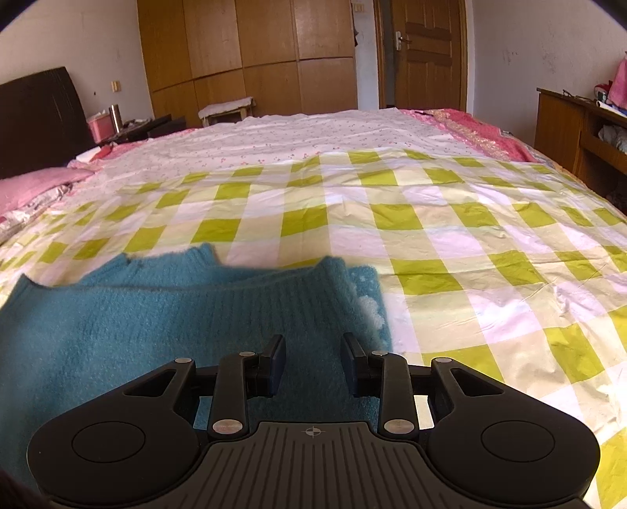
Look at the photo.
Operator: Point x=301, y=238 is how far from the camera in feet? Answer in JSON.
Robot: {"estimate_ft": 1.0}
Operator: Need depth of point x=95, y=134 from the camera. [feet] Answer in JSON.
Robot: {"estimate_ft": 3.9}
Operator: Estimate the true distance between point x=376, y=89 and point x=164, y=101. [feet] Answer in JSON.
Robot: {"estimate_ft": 6.1}
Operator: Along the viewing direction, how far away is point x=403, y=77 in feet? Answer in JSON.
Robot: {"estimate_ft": 7.3}
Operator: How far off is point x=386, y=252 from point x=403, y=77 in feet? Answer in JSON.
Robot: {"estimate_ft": 9.0}
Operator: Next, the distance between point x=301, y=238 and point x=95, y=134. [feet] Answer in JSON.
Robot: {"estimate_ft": 5.5}
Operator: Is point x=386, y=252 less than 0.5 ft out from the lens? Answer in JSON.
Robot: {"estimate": false}
